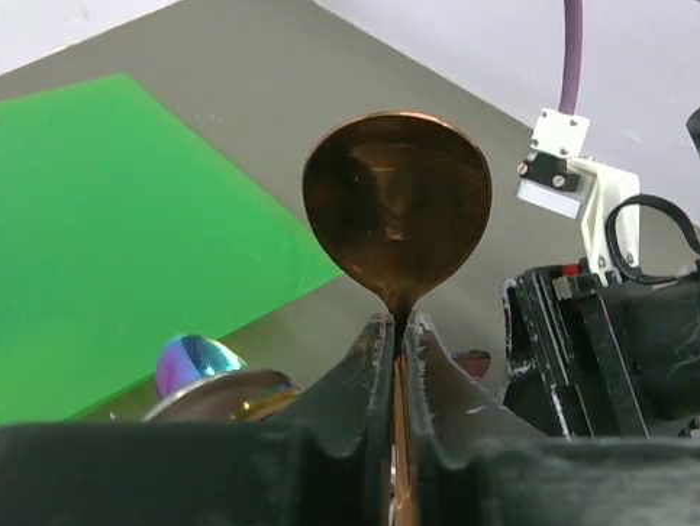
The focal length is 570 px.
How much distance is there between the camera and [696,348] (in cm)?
20.8

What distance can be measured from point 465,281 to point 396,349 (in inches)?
12.18

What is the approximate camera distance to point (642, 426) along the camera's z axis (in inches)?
8.49

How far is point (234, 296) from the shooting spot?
0.988ft

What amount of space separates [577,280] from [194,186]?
0.823 ft

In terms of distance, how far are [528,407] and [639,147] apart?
0.375m

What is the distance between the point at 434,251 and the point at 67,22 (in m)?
0.530

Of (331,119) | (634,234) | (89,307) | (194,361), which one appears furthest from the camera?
(331,119)

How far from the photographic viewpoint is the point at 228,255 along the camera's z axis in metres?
0.326

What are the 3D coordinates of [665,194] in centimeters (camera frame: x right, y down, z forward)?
(30.5, -6.6, 52.1)

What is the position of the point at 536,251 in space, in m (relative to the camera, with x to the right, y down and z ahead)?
(0.149, -0.009, 0.439)

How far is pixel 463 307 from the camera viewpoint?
1.331 ft

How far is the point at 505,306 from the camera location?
243 millimetres

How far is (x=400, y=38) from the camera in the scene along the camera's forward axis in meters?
0.638

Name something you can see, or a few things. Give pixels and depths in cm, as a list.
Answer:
- rainbow utensil (200, 362): 18.5 cm
- copper-coloured spoon (396, 218): 12.4 cm

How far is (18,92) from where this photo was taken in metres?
0.496

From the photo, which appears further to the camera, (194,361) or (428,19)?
(428,19)

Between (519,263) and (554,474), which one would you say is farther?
(519,263)
